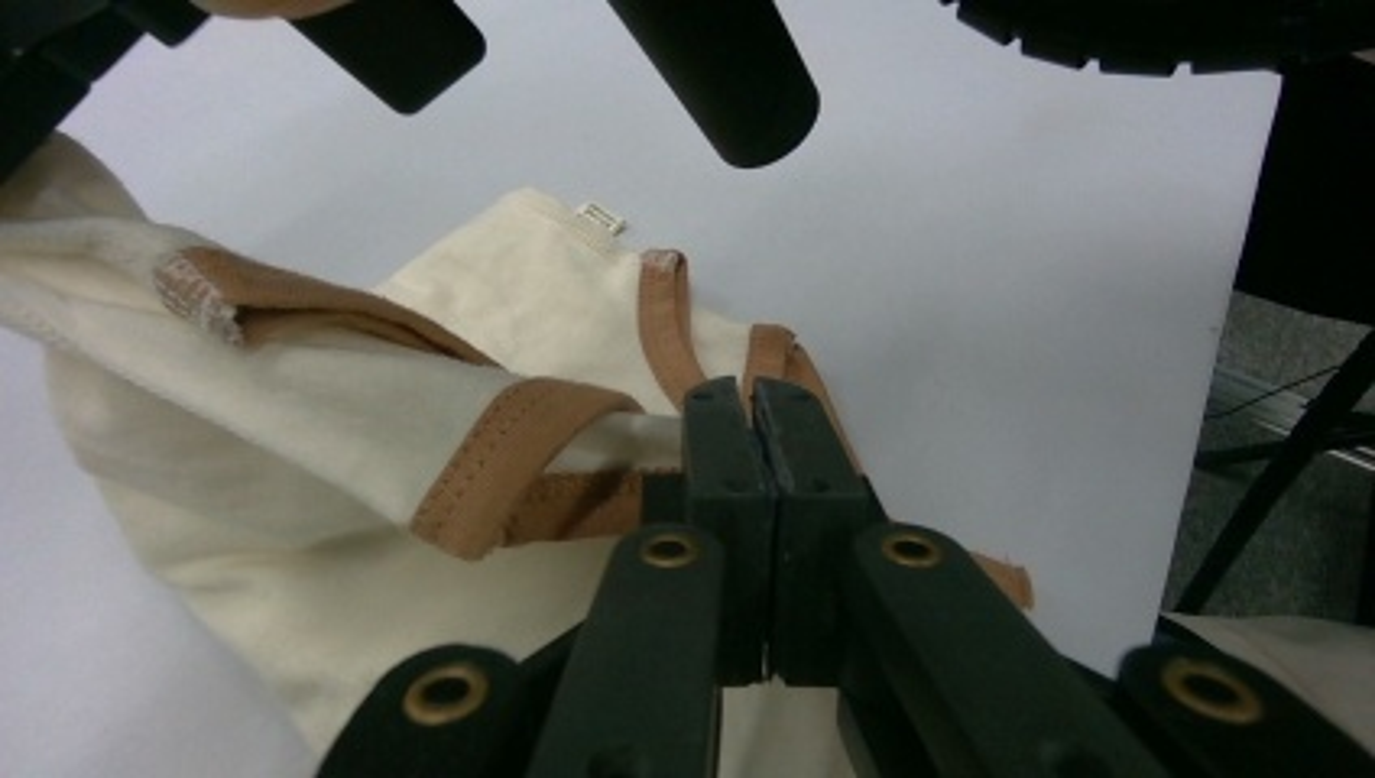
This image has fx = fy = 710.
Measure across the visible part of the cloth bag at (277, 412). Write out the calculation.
Physical size ≈ 15.1 cm
Edge pixels: (134, 546), (517, 192)
Size in the image = √((517 − 134)² + (546 − 192)²) = 522 px
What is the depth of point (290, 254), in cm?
24.3
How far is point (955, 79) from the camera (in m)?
0.34
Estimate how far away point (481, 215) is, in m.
0.24
